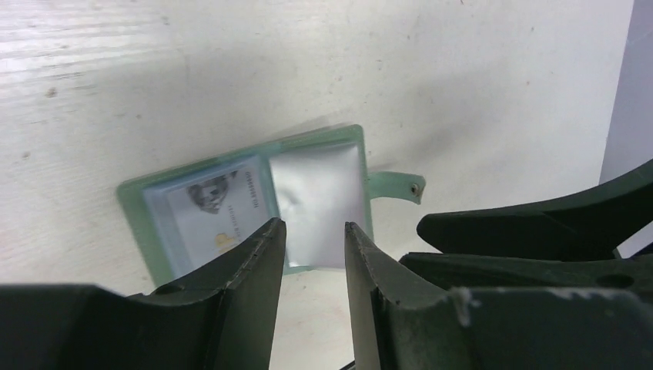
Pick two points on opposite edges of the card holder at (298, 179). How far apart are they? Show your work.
Real span ≈ 23.0 cm
Edges: (139, 248), (419, 175)
Apparent span = sqrt((419 - 139)^2 + (248 - 175)^2) = 289 px
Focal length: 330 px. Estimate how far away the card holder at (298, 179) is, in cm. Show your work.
Distance = focal length * real span / apparent span = 330 * 23.0 / 289 = 26.3 cm
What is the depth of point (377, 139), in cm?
27.2
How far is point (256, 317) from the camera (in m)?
0.094
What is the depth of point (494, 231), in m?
0.169
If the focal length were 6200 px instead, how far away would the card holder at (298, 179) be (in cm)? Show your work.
Distance = focal length * real span / apparent span = 6200 * 23.0 / 289 = 493.4 cm
